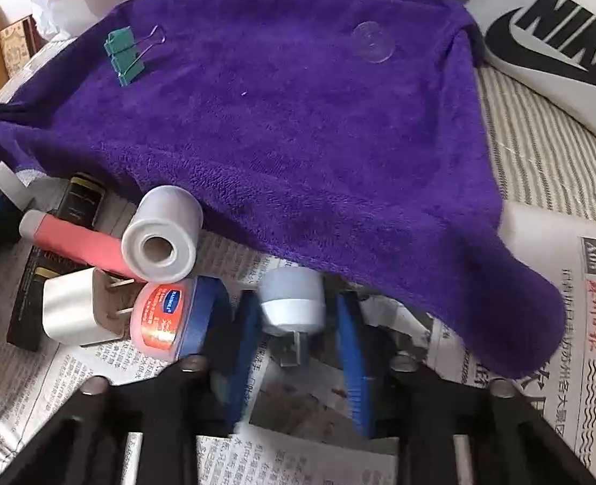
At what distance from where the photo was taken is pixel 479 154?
120 mm

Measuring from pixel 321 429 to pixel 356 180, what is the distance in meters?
0.111

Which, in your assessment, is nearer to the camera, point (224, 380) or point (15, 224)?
point (224, 380)

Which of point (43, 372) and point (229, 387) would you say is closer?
point (229, 387)

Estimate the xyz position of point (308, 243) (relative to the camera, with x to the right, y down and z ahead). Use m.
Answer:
(0.004, 0.001, 0.126)

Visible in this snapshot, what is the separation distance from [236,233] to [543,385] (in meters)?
0.151

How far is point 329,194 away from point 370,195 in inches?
1.80

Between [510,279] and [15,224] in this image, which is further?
[15,224]

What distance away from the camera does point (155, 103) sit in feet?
0.645

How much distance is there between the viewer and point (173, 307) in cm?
11.3

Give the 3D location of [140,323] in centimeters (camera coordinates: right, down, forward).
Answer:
(-5.9, 3.1, 11.2)

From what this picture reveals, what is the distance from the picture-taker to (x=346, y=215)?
0.355ft

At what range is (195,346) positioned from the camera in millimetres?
105

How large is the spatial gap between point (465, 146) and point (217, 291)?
118 millimetres

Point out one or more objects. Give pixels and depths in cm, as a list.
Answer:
- pink tube (77, 243): 12.5 cm
- white charger plug (74, 308): 10.7 cm
- white roll (163, 235): 11.5 cm

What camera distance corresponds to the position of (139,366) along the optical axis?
12.1 cm

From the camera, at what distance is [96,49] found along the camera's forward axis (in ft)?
0.769

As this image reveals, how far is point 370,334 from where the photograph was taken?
0.095 m
